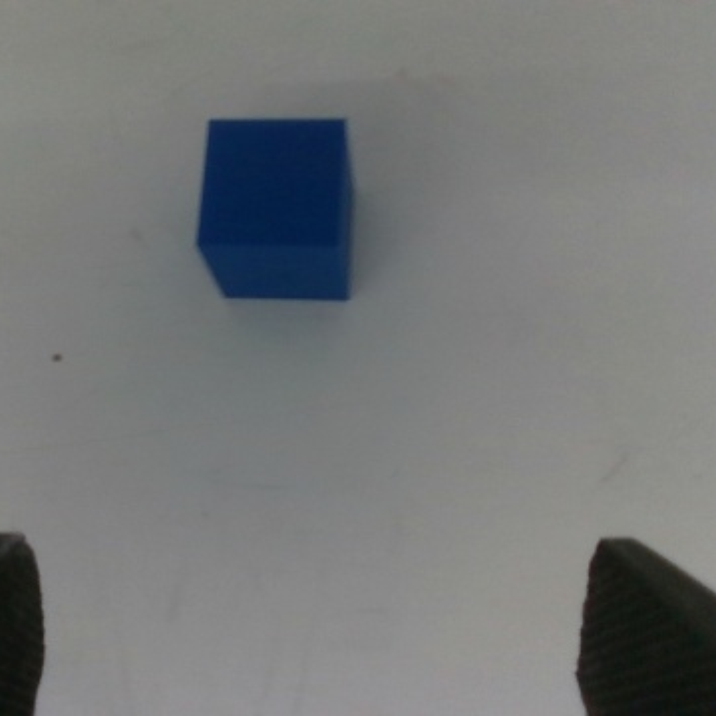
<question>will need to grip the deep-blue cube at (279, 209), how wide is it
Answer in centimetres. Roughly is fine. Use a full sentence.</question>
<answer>The deep-blue cube at (279, 209) measures 5 centimetres across.</answer>
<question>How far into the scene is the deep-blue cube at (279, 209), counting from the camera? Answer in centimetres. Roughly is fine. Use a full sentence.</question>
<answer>Looking through the camera, the deep-blue cube at (279, 209) is about 32 centimetres away.</answer>
